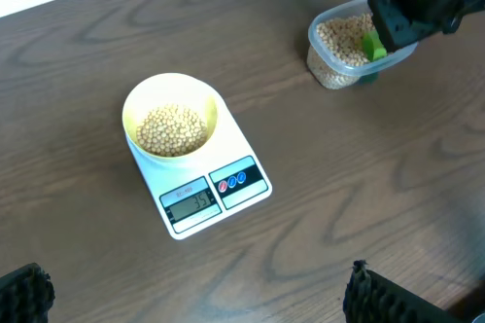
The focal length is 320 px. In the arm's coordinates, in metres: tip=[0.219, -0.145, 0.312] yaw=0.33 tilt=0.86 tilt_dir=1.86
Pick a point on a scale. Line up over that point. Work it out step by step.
Scale: at (206, 184)
Spot straight below the gripper: (186, 302)
Error right in the picture ≈ 0.023 m
Error up in the picture ≈ 0.147 m
Picture right, in the arm's axes = (cos(yaw), sin(yaw)) = (cos(0.33), sin(0.33)) = (0.946, 0.324)
Picture up, in the arm's axes = (-sin(yaw), cos(yaw)) = (-0.324, 0.946)
Move = error right × picture right + error up × picture up = 0.023 × (0.946, 0.324) + 0.147 × (-0.324, 0.946) = (-0.026, 0.147) m
New position = tip + move = (0.219, -0.145) + (-0.026, 0.147) = (0.193, 0.002) m
Length of the move = √((-0.026)² + 0.147²) = 0.149 m
Lined up to begin with (within 0.02 m)? 0.149 ≥ 0.02, so no
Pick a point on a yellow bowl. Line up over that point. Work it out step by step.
Yellow bowl: at (170, 88)
Spot straight below the gripper: (186, 302)
Error right in the picture ≈ -0.029 m
Error up in the picture ≈ 0.261 m
Picture right, in the arm's axes = (cos(yaw), sin(yaw)) = (cos(0.33), sin(0.33)) = (0.946, 0.324)
Picture up, in the arm's axes = (-sin(yaw), cos(yaw)) = (-0.324, 0.946)
Move = error right × picture right + error up × picture up = -0.029 × (0.946, 0.324) + 0.261 × (-0.324, 0.946) = (-0.112, 0.238) m
New position = tip + move = (0.219, -0.145) + (-0.112, 0.238) = (0.107, 0.093) m
Length of the move = √((-0.112)² + 0.238²) = 0.263 m
Lined up to begin with (within 0.02 m)? 0.263 ≥ 0.02, so no
